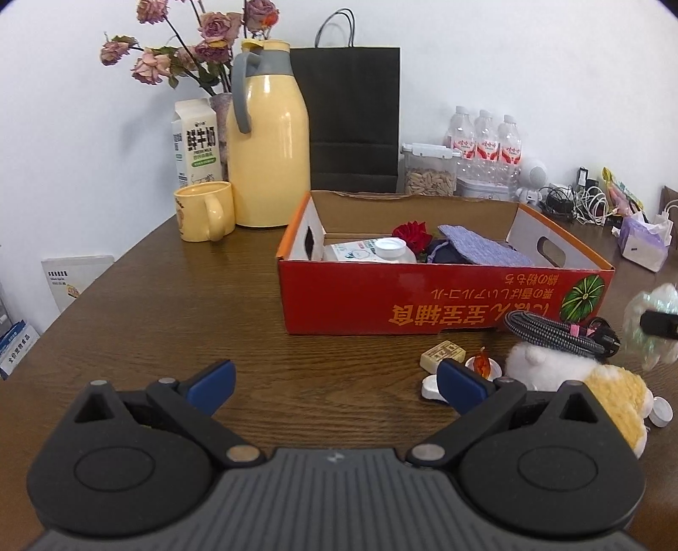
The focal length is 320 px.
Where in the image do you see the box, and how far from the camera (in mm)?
[403, 305], 247 mm

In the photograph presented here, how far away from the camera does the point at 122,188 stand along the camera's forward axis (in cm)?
70.8

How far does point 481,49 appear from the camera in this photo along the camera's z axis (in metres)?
0.539

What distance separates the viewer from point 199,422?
0.070m

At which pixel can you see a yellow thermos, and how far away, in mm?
(266, 161), 452 mm

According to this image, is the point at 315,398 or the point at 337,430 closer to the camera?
the point at 337,430

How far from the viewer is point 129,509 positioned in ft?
0.117

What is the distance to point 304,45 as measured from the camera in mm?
555

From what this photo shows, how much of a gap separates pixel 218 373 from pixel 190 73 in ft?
1.981

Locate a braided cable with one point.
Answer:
[551,331]

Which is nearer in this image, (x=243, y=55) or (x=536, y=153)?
(x=243, y=55)

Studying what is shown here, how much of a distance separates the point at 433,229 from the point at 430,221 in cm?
1.4

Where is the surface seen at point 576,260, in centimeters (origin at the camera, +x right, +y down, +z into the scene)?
(27.9, -2.7, 29.3)

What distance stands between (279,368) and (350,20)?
2.325 ft

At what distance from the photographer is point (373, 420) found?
0.193m

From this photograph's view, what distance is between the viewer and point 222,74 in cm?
48.8

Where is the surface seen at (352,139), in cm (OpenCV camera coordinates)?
(2.9, -27.8, 56.9)

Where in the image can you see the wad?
(638, 349)

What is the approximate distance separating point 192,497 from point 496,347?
26.4 cm

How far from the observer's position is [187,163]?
51.0 cm

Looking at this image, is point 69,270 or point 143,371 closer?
point 143,371

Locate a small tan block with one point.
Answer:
[443,354]

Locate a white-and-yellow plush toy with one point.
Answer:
(593,381)
